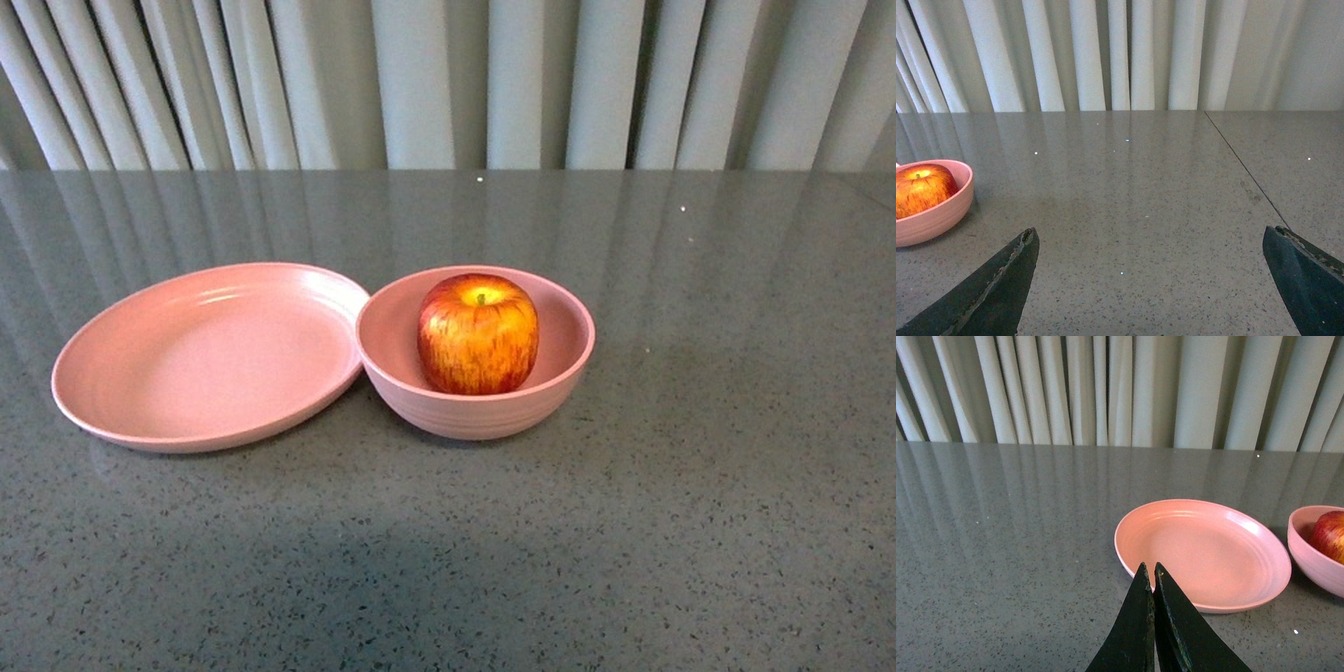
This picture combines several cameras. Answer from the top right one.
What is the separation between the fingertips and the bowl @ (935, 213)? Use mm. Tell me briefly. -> About 283mm from the bowl @ (935, 213).
